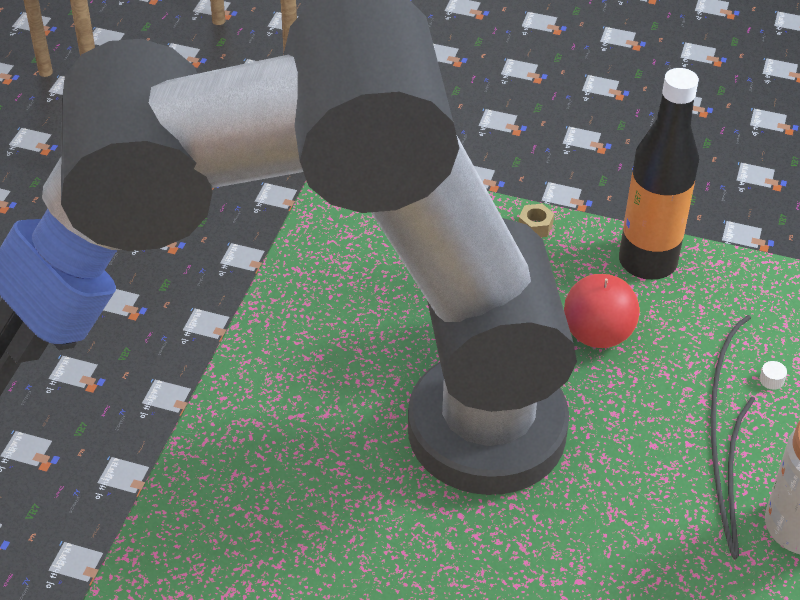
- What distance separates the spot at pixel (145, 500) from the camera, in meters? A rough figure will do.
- 1.3 metres
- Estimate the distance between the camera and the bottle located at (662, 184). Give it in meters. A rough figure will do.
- 1.4 metres
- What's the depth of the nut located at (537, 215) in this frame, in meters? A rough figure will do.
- 1.6 metres
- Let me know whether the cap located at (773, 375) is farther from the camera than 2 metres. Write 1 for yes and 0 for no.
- 0
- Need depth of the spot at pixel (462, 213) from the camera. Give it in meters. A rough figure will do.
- 1.1 metres
